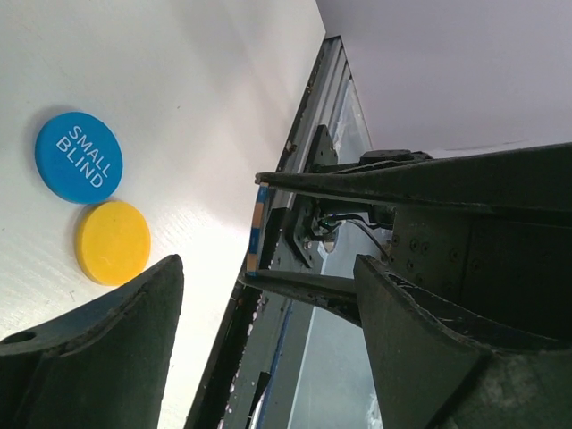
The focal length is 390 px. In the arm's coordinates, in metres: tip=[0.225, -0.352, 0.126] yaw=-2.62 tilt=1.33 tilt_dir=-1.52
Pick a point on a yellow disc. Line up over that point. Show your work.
Yellow disc: pixel (113, 231)
Going straight down, the gripper lands at: (78, 267)
Error right in the picture ~ 0.019 m
Error up in the picture ~ 0.021 m
Picture right, in the arm's axes = (cos(yaw), sin(yaw)) = (cos(-2.62), sin(-2.62)) = (-0.867, -0.498)
Picture up, in the arm's axes = (-sin(yaw), cos(yaw)) = (0.498, -0.867)
Move = error right * picture right + error up * picture up = 0.019 * (-0.867, -0.498) + 0.021 * (0.498, -0.867) = (-0.006, -0.028) m
New position = tip + move = (0.225, -0.352) + (-0.006, -0.028) = (0.219, -0.380) m
Length of the move = sqrt((-0.006)**2 + (-0.028)**2) = 0.029 m
Lined up to begin with (within 0.02 m)? 0.029 >= 0.02, so no
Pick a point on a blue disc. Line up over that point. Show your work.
Blue disc: pixel (77, 151)
Going straight down, the gripper lands at: (78, 267)
Error right in the picture ~ -0.010 m
Error up in the picture ~ 0.061 m
Picture right, in the arm's axes = (cos(yaw), sin(yaw)) = (cos(-2.62), sin(-2.62)) = (-0.867, -0.498)
Picture up, in the arm's axes = (-sin(yaw), cos(yaw)) = (0.498, -0.867)
Move = error right * picture right + error up * picture up = -0.010 * (-0.867, -0.498) + 0.061 * (0.498, -0.867) = (0.039, -0.048) m
New position = tip + move = (0.225, -0.352) + (0.039, -0.048) = (0.264, -0.400) m
Length of the move = sqrt(0.039**2 + (-0.048)**2) = 0.062 m
Lined up to begin with (within 0.02 m)? 0.062 >= 0.02, so no
